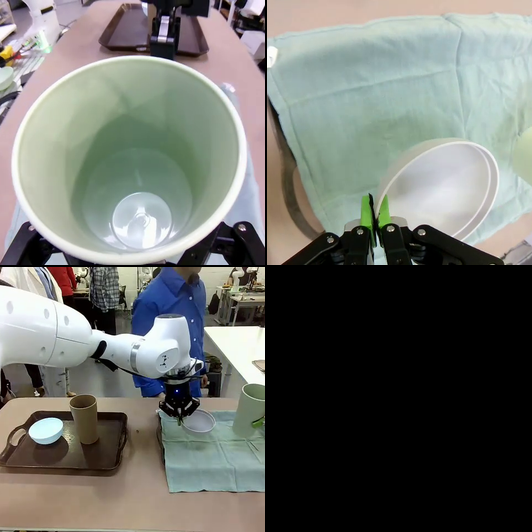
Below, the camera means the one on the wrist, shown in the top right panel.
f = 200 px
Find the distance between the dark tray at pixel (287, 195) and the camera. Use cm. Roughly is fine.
16 cm

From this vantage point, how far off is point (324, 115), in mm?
182 mm

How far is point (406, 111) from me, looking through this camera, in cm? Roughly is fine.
21 cm

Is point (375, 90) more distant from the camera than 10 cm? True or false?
true

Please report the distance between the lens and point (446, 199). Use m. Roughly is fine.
0.17 m

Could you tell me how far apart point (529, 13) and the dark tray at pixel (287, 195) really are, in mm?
426 mm

